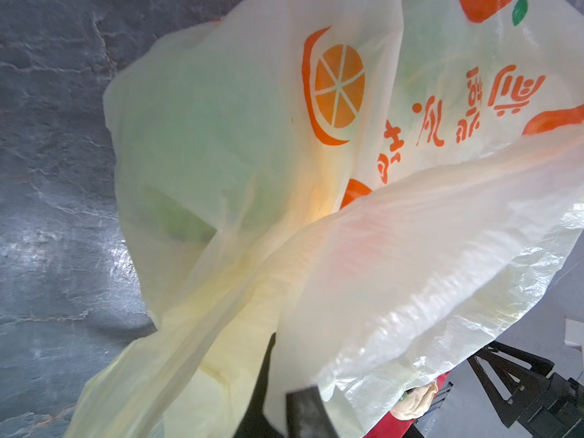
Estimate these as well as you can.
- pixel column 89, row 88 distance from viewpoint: 99 millimeters
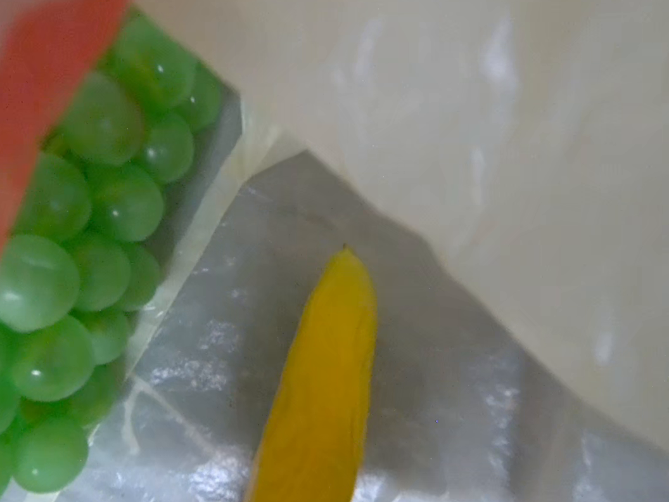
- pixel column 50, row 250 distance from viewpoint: 82 millimeters
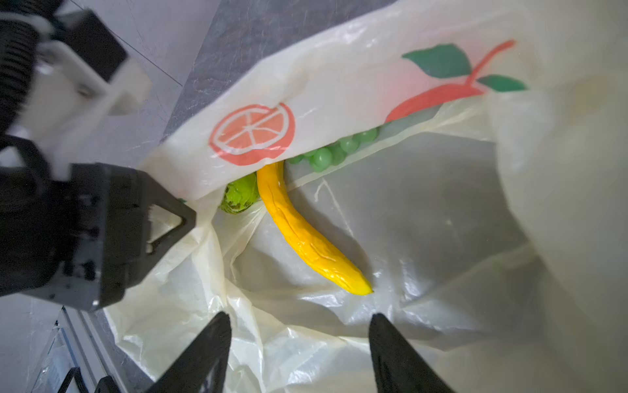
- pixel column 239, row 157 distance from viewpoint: 154 millimeters
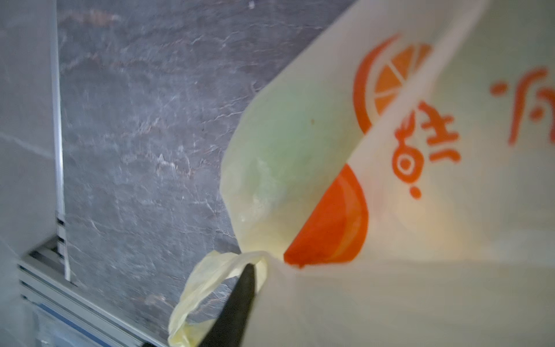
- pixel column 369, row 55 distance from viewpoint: 132 millimeters
